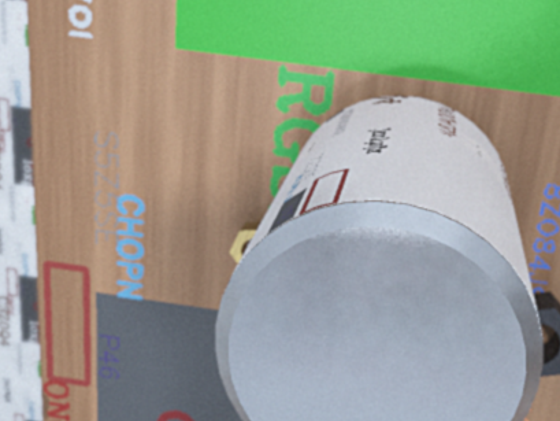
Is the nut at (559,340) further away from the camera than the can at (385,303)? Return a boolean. True
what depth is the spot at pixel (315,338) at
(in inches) Depth: 7.2 inches.
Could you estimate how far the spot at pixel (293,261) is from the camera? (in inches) It's roughly 7.0 inches from the lens.
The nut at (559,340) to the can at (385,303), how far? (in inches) That's roughly 5.1 inches.
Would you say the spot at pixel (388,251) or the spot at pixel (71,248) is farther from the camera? The spot at pixel (71,248) is deeper.
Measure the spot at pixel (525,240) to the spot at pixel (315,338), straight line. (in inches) The distance is about 4.9 inches.
